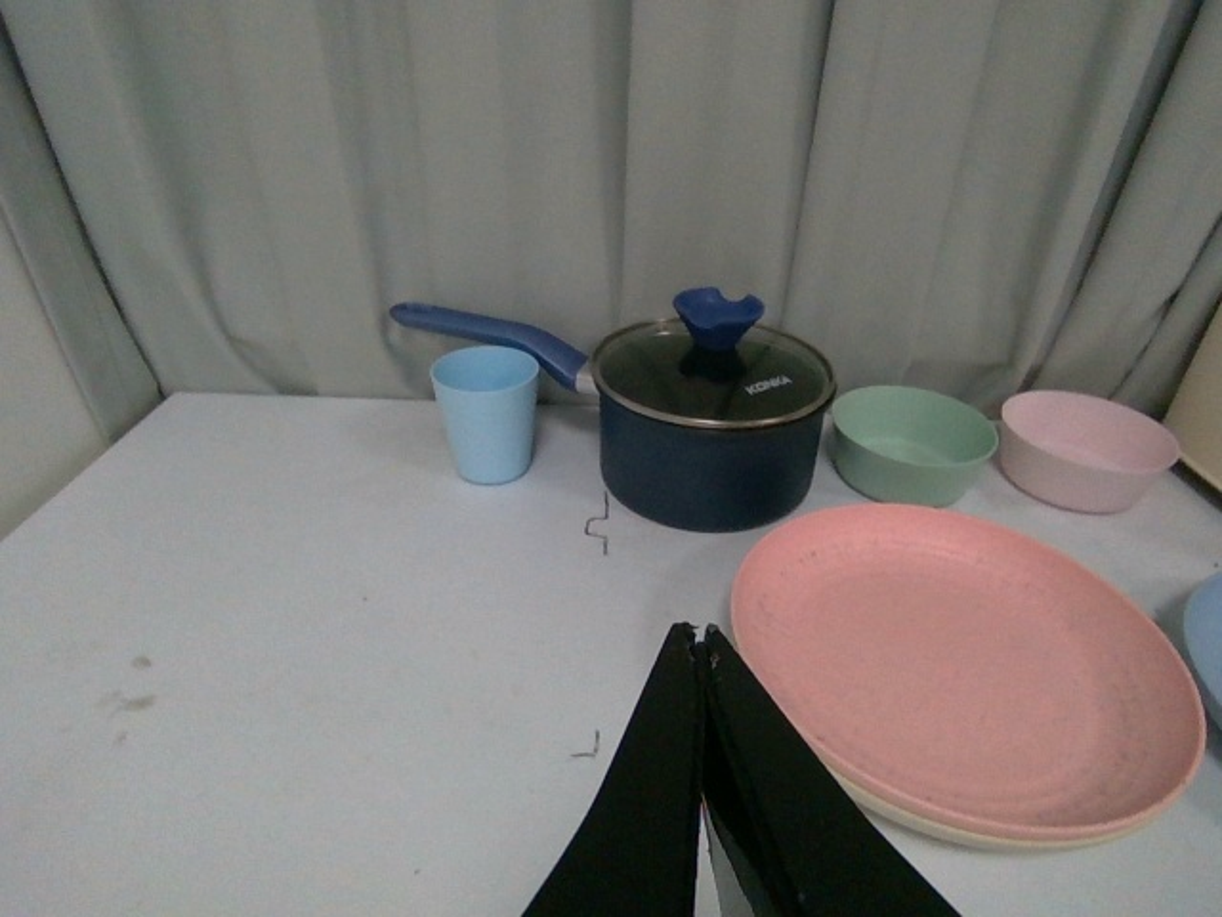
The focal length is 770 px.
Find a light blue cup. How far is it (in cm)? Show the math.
Location: (499, 421)
Edge pixels: (484, 346), (484, 484)
Size in pixels = 484 - 346 = 138 px
True size: about 10.2 cm
Depth = focal length * true size / size in pixels = 770 * 10.2 / 138 = 56.9 cm
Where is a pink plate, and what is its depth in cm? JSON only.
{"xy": [995, 702], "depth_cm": 38.8}
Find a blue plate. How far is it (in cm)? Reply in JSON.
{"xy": [1203, 616], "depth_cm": 42.7}
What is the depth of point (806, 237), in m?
0.551
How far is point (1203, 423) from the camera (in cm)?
56.9
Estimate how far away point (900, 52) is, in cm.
47.3
